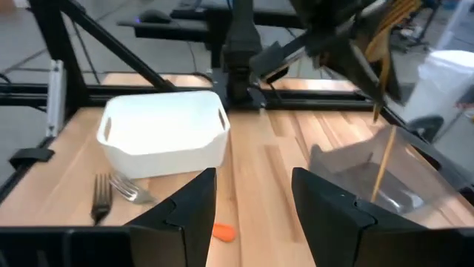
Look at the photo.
<question>To tow the grey tray at (401, 185) toward the nearer side edge of the picture, do you pull it right? Answer in JSON.</question>
<answer>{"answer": "yes"}</answer>
<question>Holding the gold fork at (384, 77) still, which way must the gripper be shifted, right or left as the camera sees it, to end up at the gold fork at (384, 77)? Answer in JSON.</question>
<answer>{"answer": "right"}</answer>
<question>Which direction of camera yaw, right or left, would bring the gold fork at (384, 77) closer to the middle of the image? Answer in JSON.</question>
<answer>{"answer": "right"}</answer>
